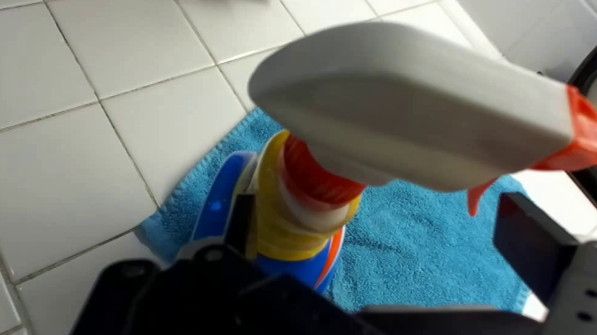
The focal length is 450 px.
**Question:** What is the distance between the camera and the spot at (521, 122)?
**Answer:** Approximately 4.1 in.

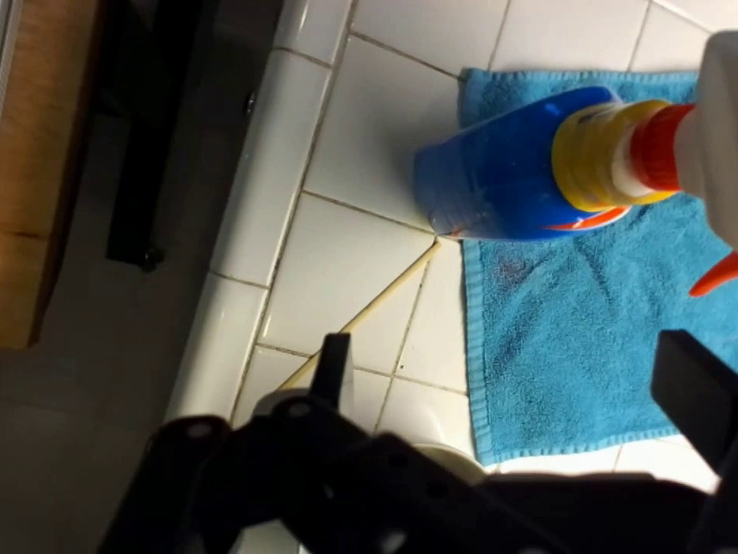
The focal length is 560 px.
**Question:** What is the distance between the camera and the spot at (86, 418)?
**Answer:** Approximately 51.8 in.

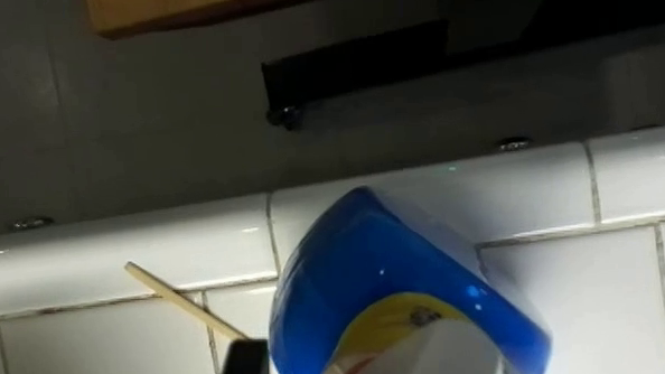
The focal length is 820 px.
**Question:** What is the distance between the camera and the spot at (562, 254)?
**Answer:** Approximately 15.5 in.

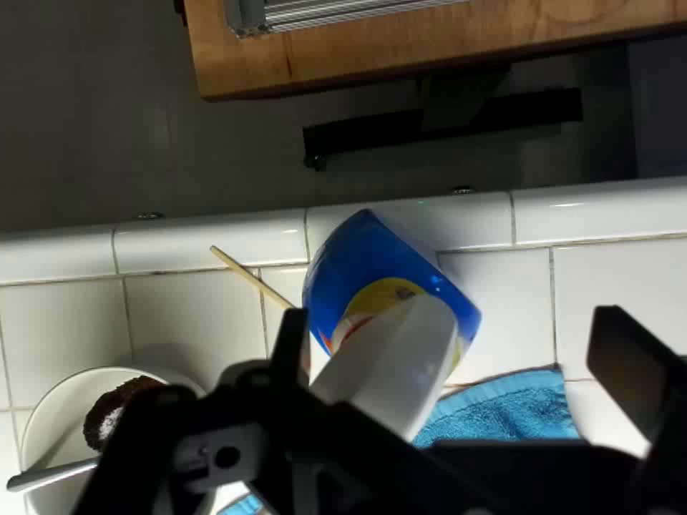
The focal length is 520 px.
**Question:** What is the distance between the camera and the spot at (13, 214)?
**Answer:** Approximately 58.4 in.

